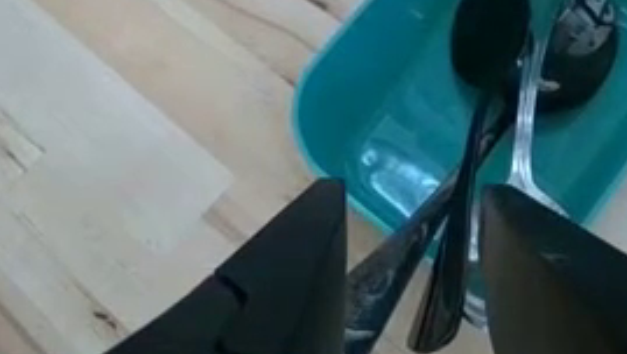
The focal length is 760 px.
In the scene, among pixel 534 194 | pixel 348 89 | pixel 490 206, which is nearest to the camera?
pixel 490 206

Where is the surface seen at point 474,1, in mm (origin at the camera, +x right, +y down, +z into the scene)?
(65, -71, 298)

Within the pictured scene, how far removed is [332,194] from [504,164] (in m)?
0.171

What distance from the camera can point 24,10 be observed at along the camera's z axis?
345mm

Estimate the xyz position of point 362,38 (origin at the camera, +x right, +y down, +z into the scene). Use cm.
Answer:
(1.8, -5.0, 26.6)

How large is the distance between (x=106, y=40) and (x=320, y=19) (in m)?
0.096

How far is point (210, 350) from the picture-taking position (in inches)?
2.47

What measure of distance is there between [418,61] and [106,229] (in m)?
0.142

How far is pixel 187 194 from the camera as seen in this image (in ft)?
1.015

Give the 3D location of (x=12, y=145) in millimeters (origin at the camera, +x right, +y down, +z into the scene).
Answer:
(-127, -14, 325)

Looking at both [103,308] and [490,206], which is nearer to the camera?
[490,206]

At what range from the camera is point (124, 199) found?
0.312 meters

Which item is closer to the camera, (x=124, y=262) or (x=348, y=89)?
(x=348, y=89)

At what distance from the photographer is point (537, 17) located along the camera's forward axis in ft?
0.939

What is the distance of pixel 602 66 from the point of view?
290 mm

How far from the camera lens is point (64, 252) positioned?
0.309 metres

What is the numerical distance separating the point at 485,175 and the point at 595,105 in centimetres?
6.9

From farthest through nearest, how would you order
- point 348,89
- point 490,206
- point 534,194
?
point 348,89 → point 534,194 → point 490,206

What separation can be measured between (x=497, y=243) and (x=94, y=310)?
0.778 feet

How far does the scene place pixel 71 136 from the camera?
32.3 centimetres

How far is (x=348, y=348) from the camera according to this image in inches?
7.88

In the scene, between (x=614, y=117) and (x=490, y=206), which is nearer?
(x=490, y=206)
